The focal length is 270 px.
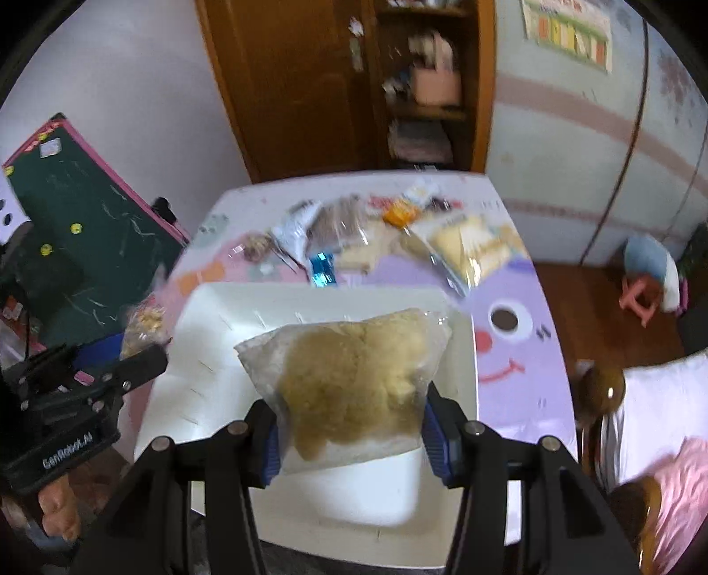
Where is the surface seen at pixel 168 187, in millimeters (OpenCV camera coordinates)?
(-808, -453, 926)

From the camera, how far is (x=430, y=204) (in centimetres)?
43.9

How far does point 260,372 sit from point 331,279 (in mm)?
279

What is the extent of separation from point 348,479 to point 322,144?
164.4 cm

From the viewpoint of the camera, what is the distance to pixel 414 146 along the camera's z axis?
3.551 feet

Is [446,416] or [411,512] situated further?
[411,512]

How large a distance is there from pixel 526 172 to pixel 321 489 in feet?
3.764

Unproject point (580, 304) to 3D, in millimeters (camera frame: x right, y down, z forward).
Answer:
(1135, 65, 1012)

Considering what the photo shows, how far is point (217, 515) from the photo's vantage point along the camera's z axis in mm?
40

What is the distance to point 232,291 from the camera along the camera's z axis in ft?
1.030

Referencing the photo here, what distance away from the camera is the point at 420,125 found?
46.26 inches

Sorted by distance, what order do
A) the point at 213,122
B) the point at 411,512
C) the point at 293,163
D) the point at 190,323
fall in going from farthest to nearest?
the point at 293,163, the point at 213,122, the point at 190,323, the point at 411,512

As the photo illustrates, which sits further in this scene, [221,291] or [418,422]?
[221,291]

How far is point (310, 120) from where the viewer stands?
4.413 feet

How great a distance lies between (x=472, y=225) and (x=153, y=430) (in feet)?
1.604

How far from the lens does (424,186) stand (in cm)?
44.2

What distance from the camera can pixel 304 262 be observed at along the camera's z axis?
16.03 inches

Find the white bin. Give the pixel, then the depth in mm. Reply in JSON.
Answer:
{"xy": [212, 319], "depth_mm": 318}
